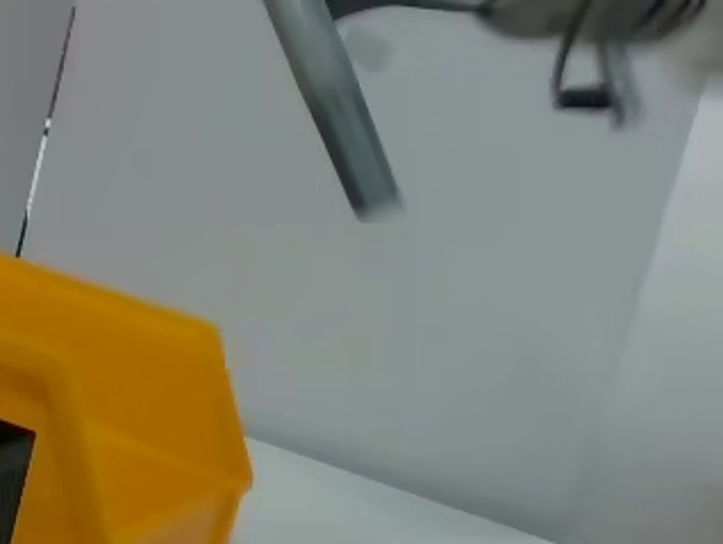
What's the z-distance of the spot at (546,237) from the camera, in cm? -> Somewhere near 86.4cm.
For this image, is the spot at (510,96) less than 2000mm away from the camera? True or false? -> true
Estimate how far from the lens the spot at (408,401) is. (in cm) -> Depth: 89.0cm.
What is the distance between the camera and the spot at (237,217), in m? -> Close to 0.902m.
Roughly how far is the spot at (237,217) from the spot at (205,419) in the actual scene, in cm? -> Approximately 32.4cm.
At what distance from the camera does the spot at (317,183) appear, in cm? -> I'd say 88.8cm.
